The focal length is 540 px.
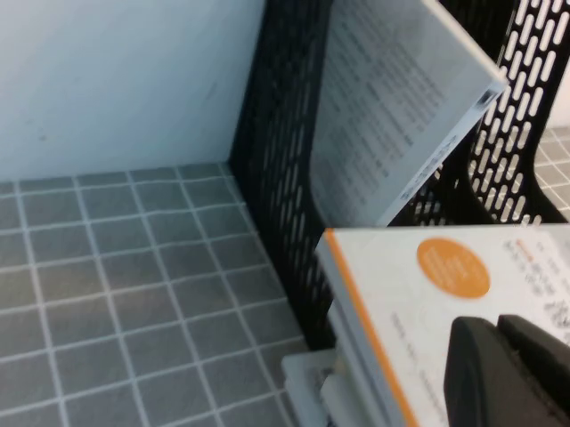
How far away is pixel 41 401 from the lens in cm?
38.0

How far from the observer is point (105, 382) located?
402 mm

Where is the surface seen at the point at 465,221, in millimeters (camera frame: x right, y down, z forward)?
(197, 1, 579)

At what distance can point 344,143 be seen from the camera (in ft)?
1.45

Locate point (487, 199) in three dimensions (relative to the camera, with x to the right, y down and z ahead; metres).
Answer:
(0.221, -0.022, 0.581)

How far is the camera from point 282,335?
0.47 meters

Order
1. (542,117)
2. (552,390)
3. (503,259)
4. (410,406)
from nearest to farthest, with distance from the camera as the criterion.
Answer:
(552,390) → (410,406) → (503,259) → (542,117)

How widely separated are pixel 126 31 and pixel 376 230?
25.3cm

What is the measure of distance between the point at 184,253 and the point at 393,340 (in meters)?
0.25

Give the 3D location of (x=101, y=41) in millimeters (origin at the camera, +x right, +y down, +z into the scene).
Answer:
(-142, -142, 429)

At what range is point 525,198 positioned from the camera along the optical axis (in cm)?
53.6

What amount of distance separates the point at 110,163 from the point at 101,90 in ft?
0.29

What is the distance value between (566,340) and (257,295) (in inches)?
9.96

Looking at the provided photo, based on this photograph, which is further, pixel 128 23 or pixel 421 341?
pixel 128 23

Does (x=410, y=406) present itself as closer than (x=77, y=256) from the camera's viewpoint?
Yes

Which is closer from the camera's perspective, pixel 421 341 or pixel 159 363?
pixel 421 341

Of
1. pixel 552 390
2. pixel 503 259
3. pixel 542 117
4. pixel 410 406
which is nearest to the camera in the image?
pixel 552 390

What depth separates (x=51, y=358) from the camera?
1.326ft

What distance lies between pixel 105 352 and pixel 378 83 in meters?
0.29

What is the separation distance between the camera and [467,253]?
395 mm

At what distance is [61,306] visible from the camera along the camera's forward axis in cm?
43.8

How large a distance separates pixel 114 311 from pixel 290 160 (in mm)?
199

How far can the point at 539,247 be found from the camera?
1.390 feet
